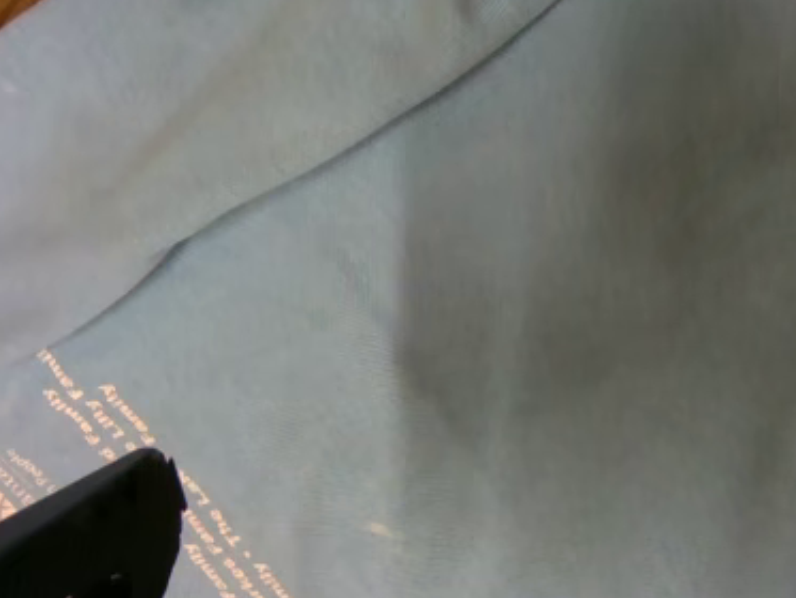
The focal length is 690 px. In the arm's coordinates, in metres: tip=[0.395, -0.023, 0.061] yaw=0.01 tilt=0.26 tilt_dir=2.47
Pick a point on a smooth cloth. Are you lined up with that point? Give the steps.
Smooth cloth: at (530, 193)
Spot straight below the gripper: (563, 308)
Error right in the image ≈ -0.008 m
Error up in the image ≈ 0.027 m
Image right, in the arm's axes = (cos(yaw), sin(yaw)) = (cos(0.01), sin(0.01)) = (1.000, 0.010)
Image up, in the arm's axes = (-sin(yaw), cos(yaw)) = (-0.010, 1.000)
Move = error right × image right + error up × image up = -0.008 × (1.000, 0.010) + 0.027 × (-0.010, 1.000) = (-0.008, 0.027) m
Goal = tip + move = (0.395, -0.023) + (-0.008, 0.027) = (0.387, 0.004) m
Length of the move = √((-0.008)² + 0.027²) = 0.028 m
Lined up (within 0.02 m)? 0.028 ≥ 0.02, so no
